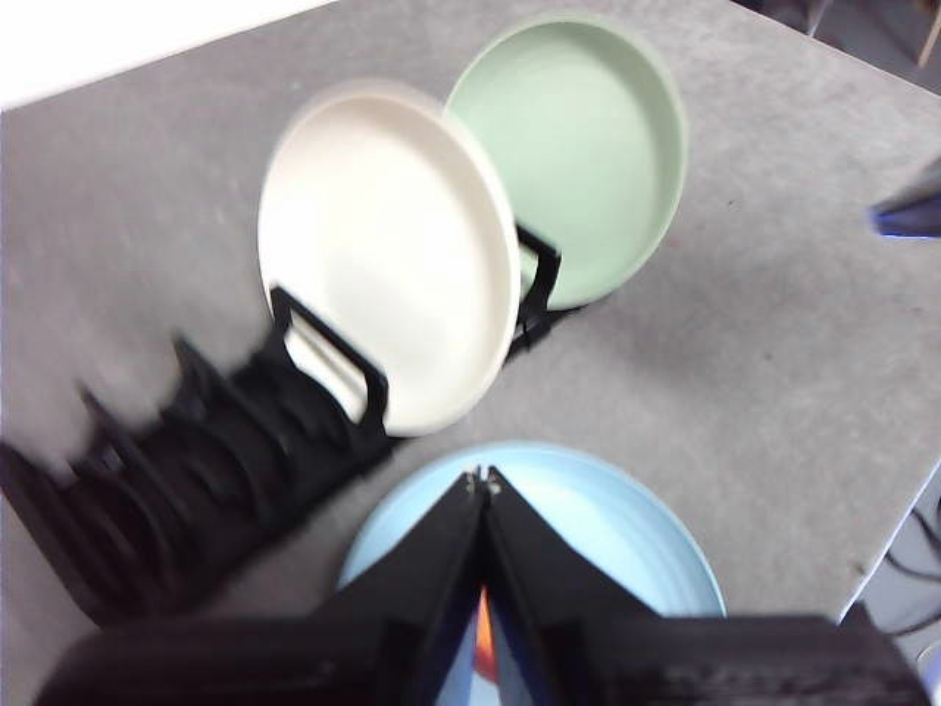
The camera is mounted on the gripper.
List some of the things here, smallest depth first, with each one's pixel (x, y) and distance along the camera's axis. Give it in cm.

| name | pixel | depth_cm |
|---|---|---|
| black dish rack | [152, 519] | 36.1 |
| light blue plate | [606, 515] | 40.4 |
| white plate | [381, 214] | 41.3 |
| green plate | [584, 130] | 48.0 |

